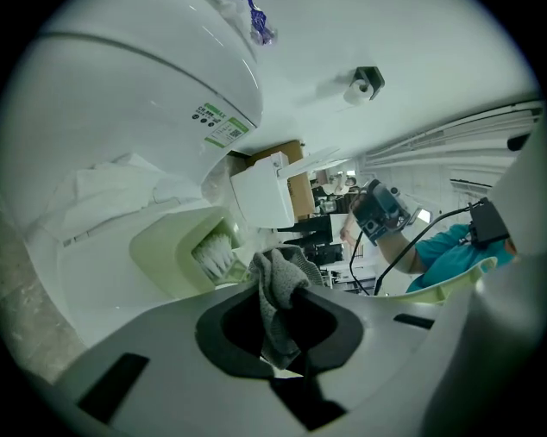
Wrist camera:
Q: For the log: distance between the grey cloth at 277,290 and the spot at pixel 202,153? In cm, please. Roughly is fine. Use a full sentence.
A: The distance from the grey cloth at 277,290 to the spot at pixel 202,153 is 28 cm.
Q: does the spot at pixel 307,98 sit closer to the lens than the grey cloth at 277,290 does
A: nope
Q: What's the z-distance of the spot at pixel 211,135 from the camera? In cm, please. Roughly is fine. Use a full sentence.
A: The spot at pixel 211,135 lies at roughly 20 cm from the camera.
